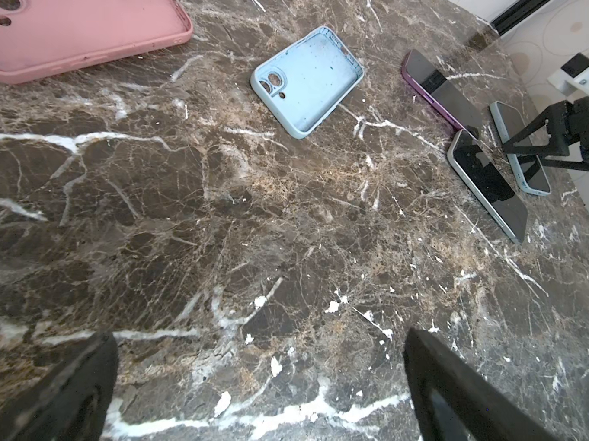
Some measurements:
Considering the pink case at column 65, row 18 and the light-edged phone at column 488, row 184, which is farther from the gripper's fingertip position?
The light-edged phone.
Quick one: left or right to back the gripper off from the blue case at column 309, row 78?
Left.
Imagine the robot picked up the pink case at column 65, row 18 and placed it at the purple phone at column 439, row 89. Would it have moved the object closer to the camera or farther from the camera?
Farther.
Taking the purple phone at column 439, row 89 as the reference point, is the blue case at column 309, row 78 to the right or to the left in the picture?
Left.
